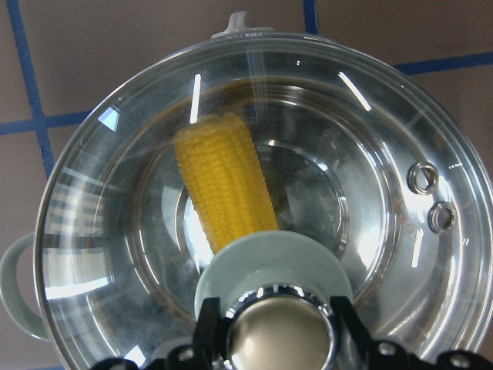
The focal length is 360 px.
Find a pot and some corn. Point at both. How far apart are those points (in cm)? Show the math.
Pot: pixel (373, 175), depth ≈ 23.8 cm
Corn: pixel (214, 148), depth ≈ 21.5 cm
Offset across the image ≈ 10.6 cm
Depth offset = 23.8 - 21.5 = 2.3 cm
Total distance = sqrt(offset across the image^2 + depth offset^2) = sqrt(10.6^2 + 2.3^2) = 10.8 cm
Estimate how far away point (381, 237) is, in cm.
24.8
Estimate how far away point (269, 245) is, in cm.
15.8
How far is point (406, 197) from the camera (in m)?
0.223
